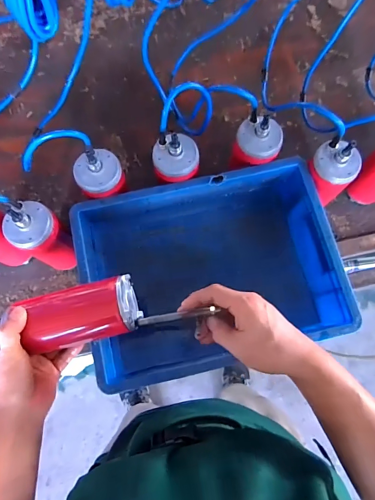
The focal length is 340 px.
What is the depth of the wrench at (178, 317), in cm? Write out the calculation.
Edge pixels: (136, 323), (221, 309)
True size parallel to the image plane ≈ 11.2 cm
Size in pixels = √((221 - 136)² + (323 - 309)²) = 86 px
Depth = focal length · true size / size in pixels = 340 · 11.2 / 86 = 44.3 cm
